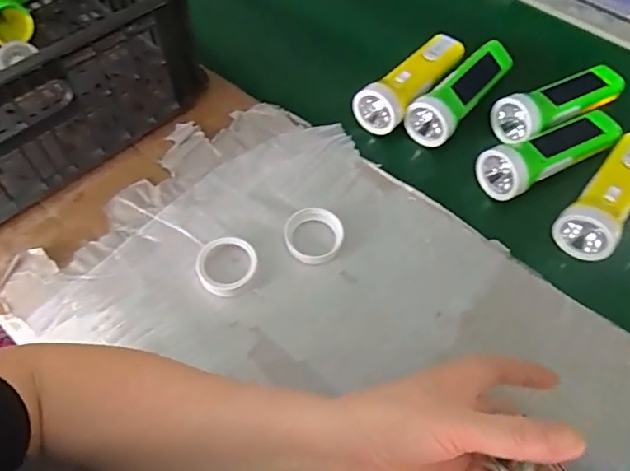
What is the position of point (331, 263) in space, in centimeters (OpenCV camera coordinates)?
(1.5, 2.6, 46.0)

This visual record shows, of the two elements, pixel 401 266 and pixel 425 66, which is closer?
pixel 401 266

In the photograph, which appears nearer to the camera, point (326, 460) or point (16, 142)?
point (326, 460)

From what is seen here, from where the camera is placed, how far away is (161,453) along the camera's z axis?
0.290m

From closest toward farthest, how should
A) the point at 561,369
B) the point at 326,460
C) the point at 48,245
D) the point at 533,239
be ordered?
the point at 326,460
the point at 561,369
the point at 48,245
the point at 533,239

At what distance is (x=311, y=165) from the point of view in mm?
512

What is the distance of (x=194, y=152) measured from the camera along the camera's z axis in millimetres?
517

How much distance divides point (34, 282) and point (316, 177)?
0.885 feet

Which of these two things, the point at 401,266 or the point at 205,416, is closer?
the point at 205,416

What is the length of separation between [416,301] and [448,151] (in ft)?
0.652

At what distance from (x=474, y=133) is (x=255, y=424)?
1.278 ft

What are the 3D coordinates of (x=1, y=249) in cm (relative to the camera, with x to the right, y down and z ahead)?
(-28.1, 1.2, 45.5)

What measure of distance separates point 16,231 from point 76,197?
60 millimetres

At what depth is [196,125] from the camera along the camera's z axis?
532 millimetres

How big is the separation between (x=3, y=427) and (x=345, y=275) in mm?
280

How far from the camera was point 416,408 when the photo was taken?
0.904ft

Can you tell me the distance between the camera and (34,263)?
0.443 m

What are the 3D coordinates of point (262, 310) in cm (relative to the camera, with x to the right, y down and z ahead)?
(-4.5, 6.5, 43.9)

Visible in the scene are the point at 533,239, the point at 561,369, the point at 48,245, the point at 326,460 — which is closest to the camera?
the point at 326,460

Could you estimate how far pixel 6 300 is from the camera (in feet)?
1.388

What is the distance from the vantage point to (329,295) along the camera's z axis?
447 mm

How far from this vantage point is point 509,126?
0.522m

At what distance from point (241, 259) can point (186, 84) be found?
8.22 inches
